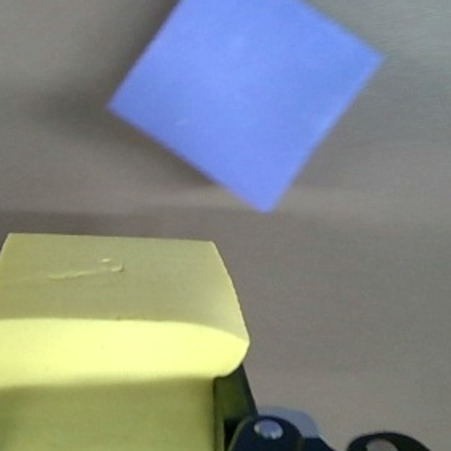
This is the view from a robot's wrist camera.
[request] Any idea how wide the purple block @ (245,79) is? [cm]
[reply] 6.0
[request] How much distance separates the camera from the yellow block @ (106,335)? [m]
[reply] 0.134
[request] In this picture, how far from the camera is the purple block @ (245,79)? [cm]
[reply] 18.8
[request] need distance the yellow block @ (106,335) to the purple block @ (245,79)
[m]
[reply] 0.091
